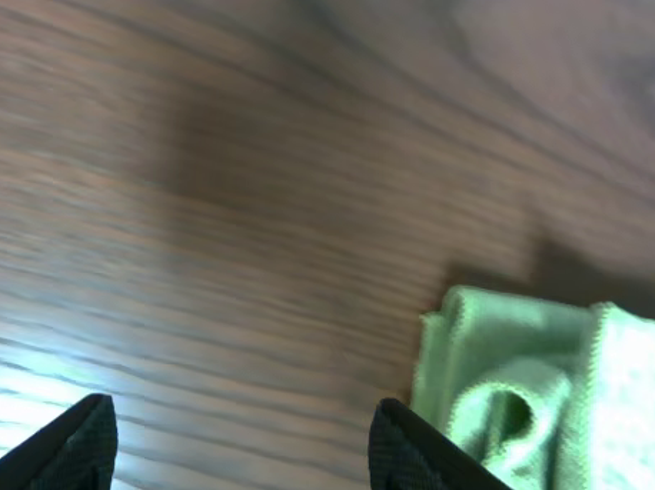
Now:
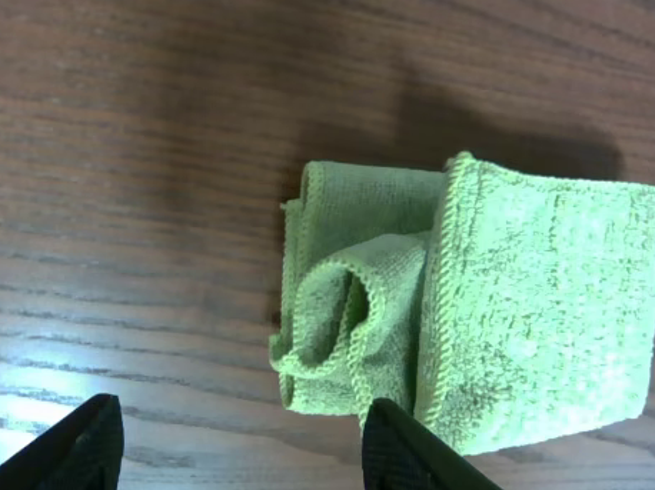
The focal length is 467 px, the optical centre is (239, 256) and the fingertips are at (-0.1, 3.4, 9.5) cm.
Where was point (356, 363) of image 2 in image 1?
[506, 472]
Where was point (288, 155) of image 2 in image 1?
[432, 275]
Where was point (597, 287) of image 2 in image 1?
out of view
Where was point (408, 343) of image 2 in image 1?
[548, 459]
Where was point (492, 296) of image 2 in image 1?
[621, 426]
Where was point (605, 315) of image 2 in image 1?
out of view
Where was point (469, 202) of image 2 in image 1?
[610, 344]
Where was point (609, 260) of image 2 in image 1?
out of view
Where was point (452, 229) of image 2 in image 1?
[597, 366]
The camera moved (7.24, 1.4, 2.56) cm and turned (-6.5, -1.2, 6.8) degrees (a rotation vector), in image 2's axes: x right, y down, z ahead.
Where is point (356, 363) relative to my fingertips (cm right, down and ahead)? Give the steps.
Same point in image 1: (506, 472)
Lens distortion: small
With the camera's turn undone = (506, 472) rotated by (6.5, 1.2, -6.8) degrees = (528, 381)
Shift in x = 528 − 356 = 172 px
Pixels from centre = 528 − 239 = 289 px
Depth = (focal length × move right − pixels from centre × move ahead) / shift = (467 × 7.24 − 289 × 2.56) / 172 = (3381.08 − 739.84) / 172 = 2641.24 / 172 = 15.4 cm
Right of the camera = (x − centre x) × depth / focal length = (356 − 239) × 15.4 / 467 = 3.9 cm
Down from the camera = (y − centre y) × depth / focal length = (363 − 256) × 15.4 / 467 = 3.5 cm
Offset = (right, down, depth) − fingertips = (3.9, 3.5, 15.4) − (-0.1, 3.4, 9.5) = (4.0, 0.1, 5.9) cm
Between the fingers? no
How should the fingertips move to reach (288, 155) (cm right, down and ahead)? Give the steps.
Same point in image 1: (432, 275)
Lens distortion: small
With the camera's turn undone = (432, 275) rotated by (6.5, 1.2, -6.8) degrees = (442, 198)
Shift in x = 442 − 288 = 154 px
Pixels from centre = 442 − 239 = 203 px
Depth = (focal length × move right − pixels from centre × move ahead) / shift = (467 × 7.24 − 203 × 2.56) / 154 = (3381.08 − 519.68) / 154 = 2861.4 / 154 = 18.6 cm
Right of the camera = (x − centre x) × depth / focal length = (288 − 239) × 18.6 / 467 = 2.0 cm
Down from the camera = (y − centre y) × depth / focal length = (155 − 256) × 18.6 / 467 = -4.0 cm
Offset = (right, down, depth) − fingertips = (2.0, -4.0, 18.6) − (-0.1, 3.4, 9.5) = (2.1, -7.4, 9.1) cm
Between the fingers? no
